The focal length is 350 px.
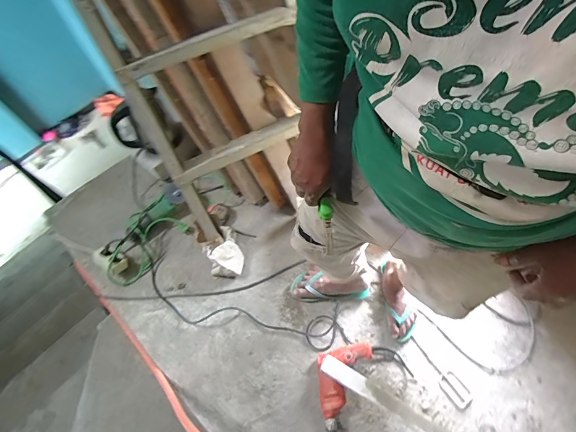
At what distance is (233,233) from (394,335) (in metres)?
0.645

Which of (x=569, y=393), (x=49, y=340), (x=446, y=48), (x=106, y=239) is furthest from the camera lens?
(x=49, y=340)

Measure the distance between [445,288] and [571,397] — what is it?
2.692 ft

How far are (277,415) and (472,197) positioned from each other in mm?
1007

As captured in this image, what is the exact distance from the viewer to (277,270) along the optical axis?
4.111 feet

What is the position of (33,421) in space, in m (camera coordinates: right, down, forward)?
(-0.914, 0.741, 1.402)

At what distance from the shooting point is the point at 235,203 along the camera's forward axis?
1.375m

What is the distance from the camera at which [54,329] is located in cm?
191.7

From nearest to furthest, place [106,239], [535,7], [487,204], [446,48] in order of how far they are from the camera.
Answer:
[535,7]
[446,48]
[487,204]
[106,239]

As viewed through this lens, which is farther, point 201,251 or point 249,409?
point 201,251

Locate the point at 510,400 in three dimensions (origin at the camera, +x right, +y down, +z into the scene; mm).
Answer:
(677, 559, 1047)

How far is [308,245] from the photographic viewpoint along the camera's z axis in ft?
2.406

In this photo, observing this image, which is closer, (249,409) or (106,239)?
(249,409)

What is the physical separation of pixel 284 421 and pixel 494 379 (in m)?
0.653

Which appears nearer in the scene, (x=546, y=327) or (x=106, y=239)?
(x=546, y=327)

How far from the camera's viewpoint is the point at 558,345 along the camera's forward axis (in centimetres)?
109.0

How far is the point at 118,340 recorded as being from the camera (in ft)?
4.427

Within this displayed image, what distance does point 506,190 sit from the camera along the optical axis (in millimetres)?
243

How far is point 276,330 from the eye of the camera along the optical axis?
1.170m

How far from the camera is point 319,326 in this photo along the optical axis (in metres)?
1.153

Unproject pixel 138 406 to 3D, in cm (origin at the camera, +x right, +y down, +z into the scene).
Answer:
(-49.3, 63.4, 126.0)

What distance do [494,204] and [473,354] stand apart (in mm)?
1038

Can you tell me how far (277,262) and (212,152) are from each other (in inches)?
17.80
